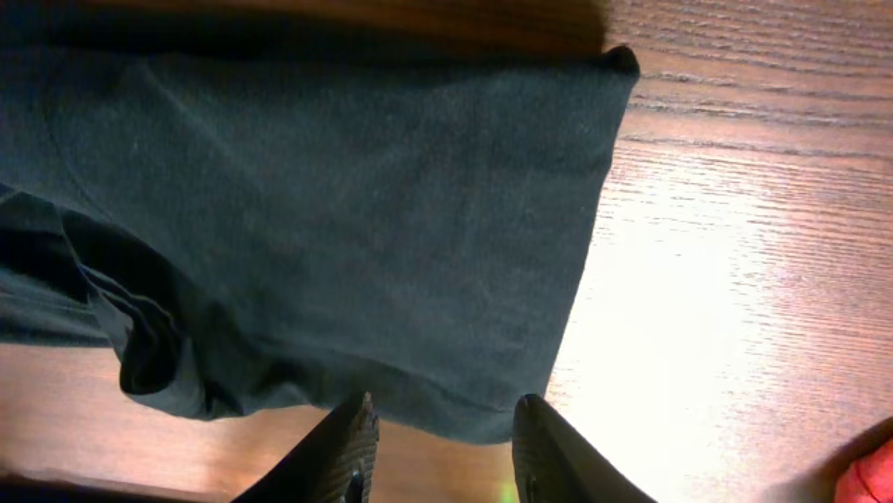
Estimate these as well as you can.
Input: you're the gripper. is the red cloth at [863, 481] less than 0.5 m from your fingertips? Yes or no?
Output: yes
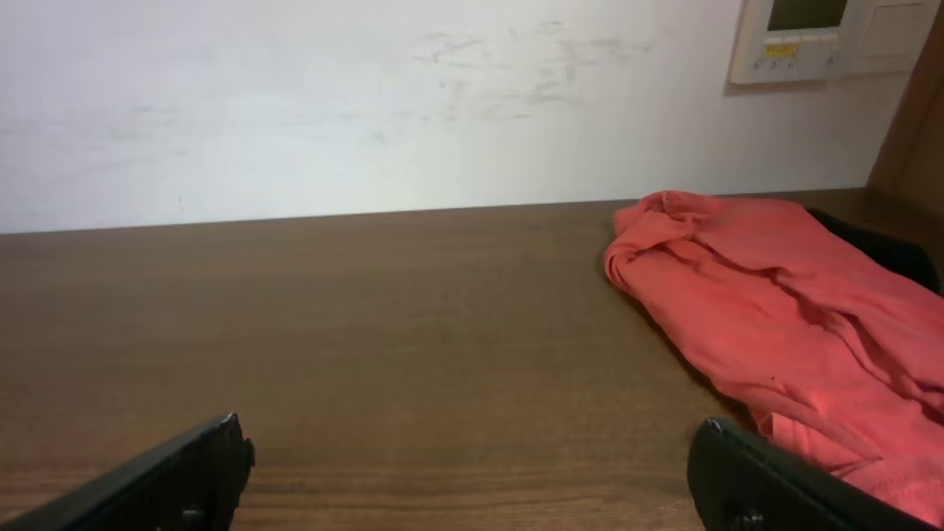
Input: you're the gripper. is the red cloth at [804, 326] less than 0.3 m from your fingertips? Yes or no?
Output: no
